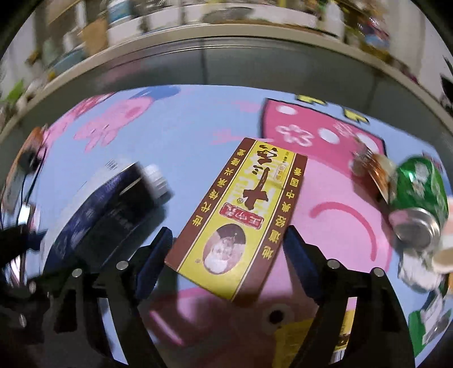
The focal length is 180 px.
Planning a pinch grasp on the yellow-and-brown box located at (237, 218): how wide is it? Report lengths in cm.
Approx. 5.8 cm

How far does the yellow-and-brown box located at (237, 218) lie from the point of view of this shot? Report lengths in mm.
Approx. 110 mm

